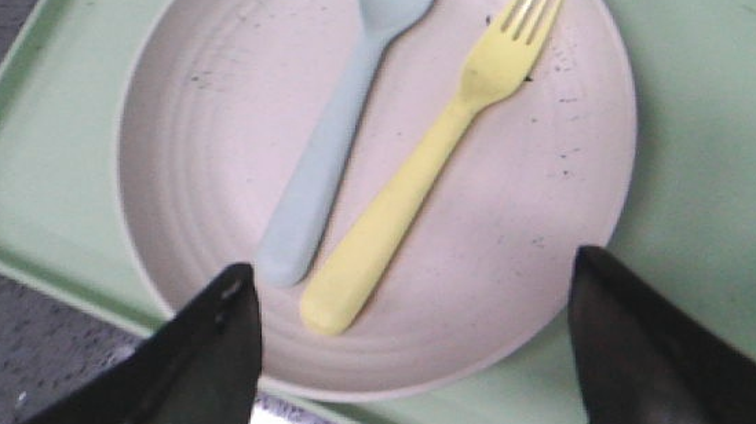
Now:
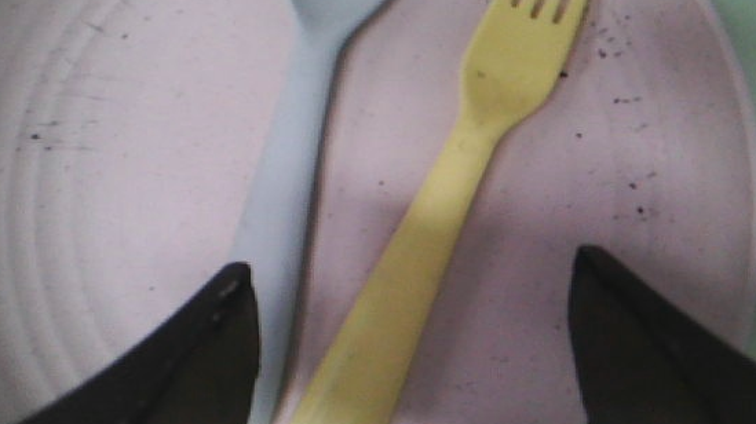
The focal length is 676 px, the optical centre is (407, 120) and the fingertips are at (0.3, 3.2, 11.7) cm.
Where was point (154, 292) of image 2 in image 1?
[248, 183]
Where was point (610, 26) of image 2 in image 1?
[564, 51]
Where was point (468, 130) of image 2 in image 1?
[458, 104]
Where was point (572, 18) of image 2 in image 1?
[538, 42]
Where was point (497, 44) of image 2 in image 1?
[487, 54]
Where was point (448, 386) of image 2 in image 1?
[422, 268]
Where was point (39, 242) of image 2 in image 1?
[187, 143]
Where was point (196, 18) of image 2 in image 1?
[301, 19]
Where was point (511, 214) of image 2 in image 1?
[480, 164]
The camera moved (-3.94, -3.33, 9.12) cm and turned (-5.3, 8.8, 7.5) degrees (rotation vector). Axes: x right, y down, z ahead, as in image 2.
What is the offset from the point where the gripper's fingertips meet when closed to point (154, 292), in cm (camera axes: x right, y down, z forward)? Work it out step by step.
Match in image 1: (248, 183)
Lens distortion: small
With the camera's turn undone = (248, 183) rotated by (5.3, -8.8, -7.5) degrees = (141, 150)
Parallax in y = 150 − 292 = -142 px
Pixels from centre = 150 − 120 = 30 px
Depth = (focal length × move down − pixels from centre × move ahead) / parallax = (676 × (-3.33) − 30 × 9.12) / (-142) = (-2251.08 − 273.6) / (-142) = -2524.68 / (-142) = 17.8 cm
Right of the camera = (x − centre x) × depth / focal length = (154 − 407) × 17.8 / 676 = -6.7 cm
Down from the camera = (y − centre y) × depth / focal length = (292 − 120) × 17.8 / 676 = 4.5 cm
From the fingertips = (right, down, depth) − fingertips = (-6.7, 4.5, 17.8) − (0.3, 3.2, 11.7) = (-7.0, 1.3, 6.1) cm
Would the fingertips close on that exact spot? no
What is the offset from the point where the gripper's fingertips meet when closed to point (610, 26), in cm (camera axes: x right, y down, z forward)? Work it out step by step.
Match in image 1: (564, 51)
Lens distortion: small
With the camera's turn undone = (564, 51) rotated by (5.3, -8.8, -7.5) degrees = (445, -24)
Parallax in x = 445 − 610 = -165 px
Pixels from centre = 445 − 407 = 38 px
Depth = (focal length × move right − pixels from centre × move ahead) / parallax = (676 × (-3.94) − 38 × 9.12) / (-165) = (-2663.44 − 346.56) / (-165) = -3010 / (-165) = 18.2 cm
Right of the camera = (x − centre x) × depth / focal length = (610 − 407) × 18.2 / 676 = 5.5 cm
Down from the camera = (y − centre y) × depth / focal length = (26 − 120) × 18.2 / 676 = -2.5 cm
From the fingertips = (right, down, depth) − fingertips = (5.5, -2.5, 18.2) − (0.3, 3.2, 11.7) = (5.2, -5.7, 6.5) cm
Would the fingertips close on that exact spot? no
